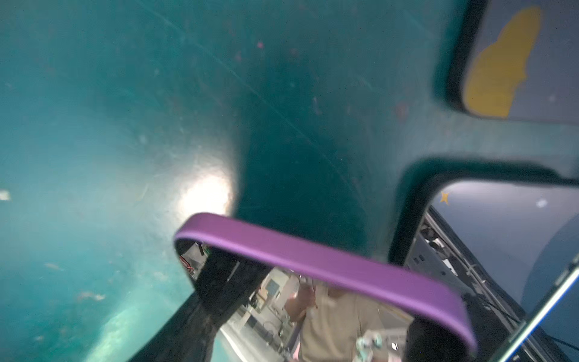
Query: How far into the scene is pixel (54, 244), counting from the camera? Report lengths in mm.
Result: Depth: 97 millimeters.
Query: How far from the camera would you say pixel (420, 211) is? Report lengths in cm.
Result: Its depth is about 8.5 centimeters.
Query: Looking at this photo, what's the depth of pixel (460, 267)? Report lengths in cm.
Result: It's 9.5 centimeters away.
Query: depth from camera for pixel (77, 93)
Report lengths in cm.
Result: It's roughly 7.2 centimeters from the lens.
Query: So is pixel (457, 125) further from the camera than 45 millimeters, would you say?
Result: yes
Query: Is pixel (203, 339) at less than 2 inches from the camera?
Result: no
